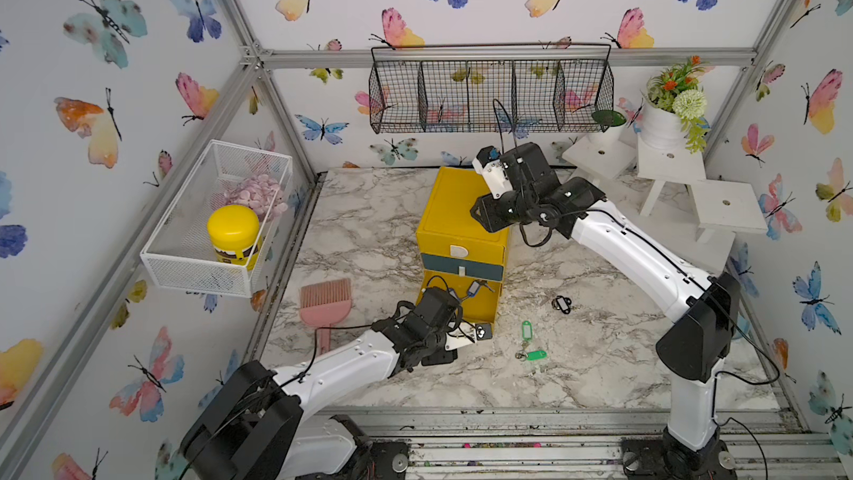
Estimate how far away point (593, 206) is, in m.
0.57
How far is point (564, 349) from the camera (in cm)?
89.6
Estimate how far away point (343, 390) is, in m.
0.52
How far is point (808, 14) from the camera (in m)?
0.83
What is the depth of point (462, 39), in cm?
96.4
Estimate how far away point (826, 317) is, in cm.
78.7
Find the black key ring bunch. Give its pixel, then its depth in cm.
(562, 303), 96.3 cm
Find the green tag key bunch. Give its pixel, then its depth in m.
(527, 327), 0.928 m
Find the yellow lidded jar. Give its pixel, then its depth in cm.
(233, 229), 64.6 cm
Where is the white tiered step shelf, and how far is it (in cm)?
(701, 218), 92.9 cm
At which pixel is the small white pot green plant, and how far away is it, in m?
(608, 123), 1.057 m
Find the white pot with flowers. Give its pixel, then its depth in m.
(675, 114), 0.863 m
